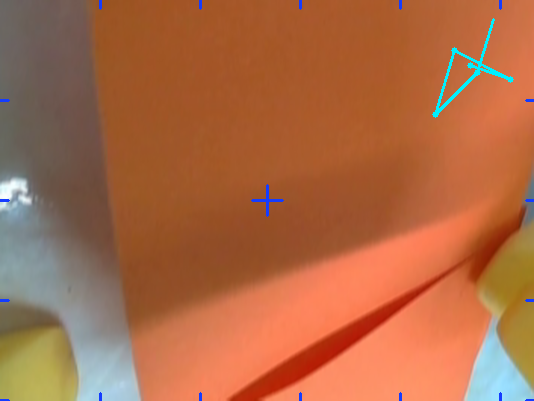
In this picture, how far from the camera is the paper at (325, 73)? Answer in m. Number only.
0.101
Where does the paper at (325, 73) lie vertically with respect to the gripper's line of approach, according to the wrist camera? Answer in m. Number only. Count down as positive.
-0.037
